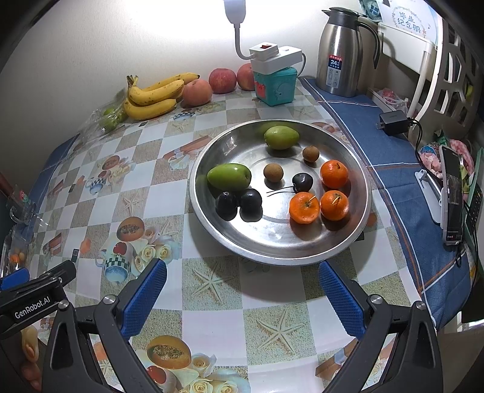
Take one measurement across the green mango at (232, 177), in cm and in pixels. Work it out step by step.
Physical size: about 5.6 cm
Edge pixels: (207, 177), (251, 177)
Size in the image = 251 - 207 = 44 px
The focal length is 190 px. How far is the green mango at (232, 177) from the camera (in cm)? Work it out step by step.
Distance = focal length * physical size / size in the image = 190 * 5.6 / 44 = 24.2 cm
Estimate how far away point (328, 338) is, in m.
0.140
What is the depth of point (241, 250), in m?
0.174
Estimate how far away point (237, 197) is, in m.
0.234
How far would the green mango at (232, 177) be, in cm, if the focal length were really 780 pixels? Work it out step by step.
Distance = focal length * physical size / size in the image = 780 * 5.6 / 44 = 99.3 cm
